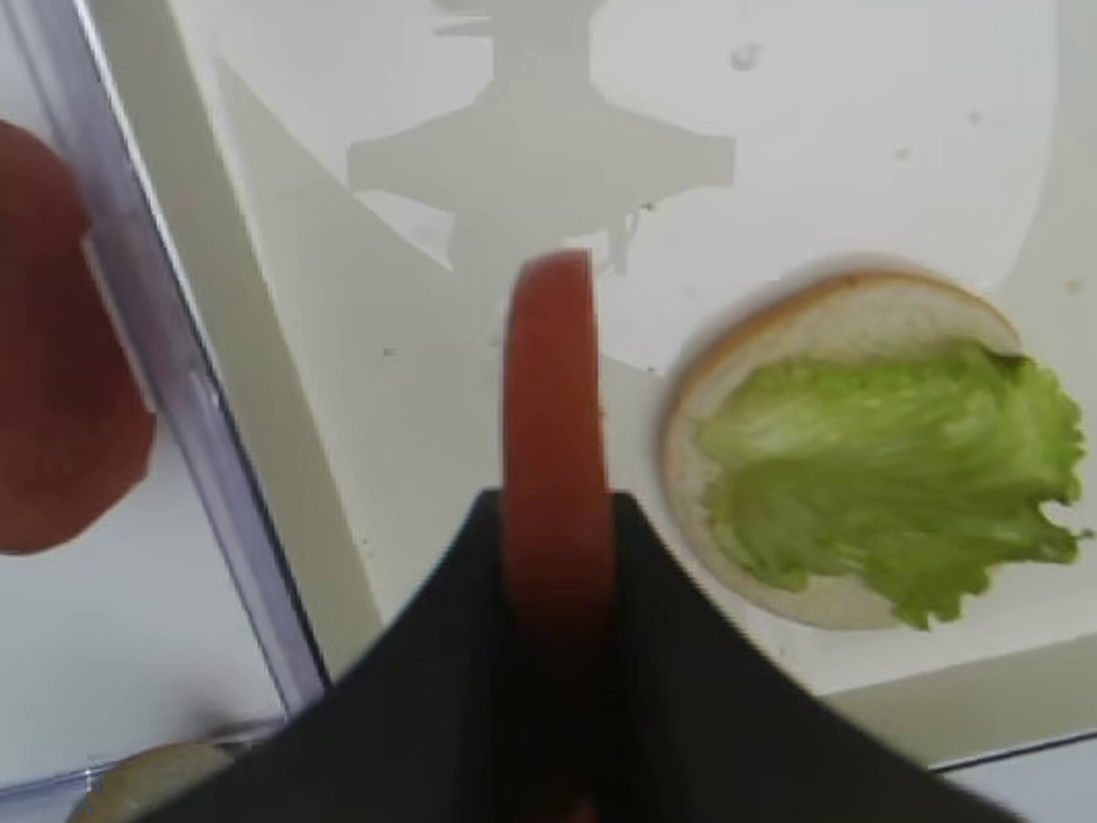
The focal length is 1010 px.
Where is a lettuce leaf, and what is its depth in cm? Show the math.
Location: (904, 473)
Opposite edges: (710, 511), (1074, 469)
Size in the image = sqrt((1074 - 710)^2 + (511 - 469)^2) = 366 px
Physical size ≈ 8.0 cm
Distance from the camera = focal length * physical size / size in the image = 1010 * 8.0 / 366 = 22.1 cm
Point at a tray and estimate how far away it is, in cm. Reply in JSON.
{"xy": [739, 89], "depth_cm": 22.1}
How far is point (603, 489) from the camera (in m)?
0.094
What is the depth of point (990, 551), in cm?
21.2
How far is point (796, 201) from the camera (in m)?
0.229
